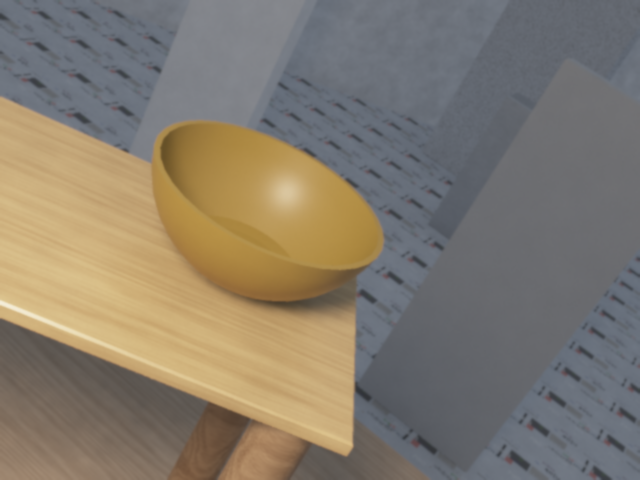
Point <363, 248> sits 437 millimeters from the camera.
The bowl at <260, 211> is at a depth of 471 millimeters.
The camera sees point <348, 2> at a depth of 3456 millimeters.
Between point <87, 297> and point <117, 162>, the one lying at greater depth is point <117, 162>.
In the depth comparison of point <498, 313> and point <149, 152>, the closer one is point <498, 313>.
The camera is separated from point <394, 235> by 2763 millimeters.
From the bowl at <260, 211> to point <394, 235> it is 2308 millimeters.
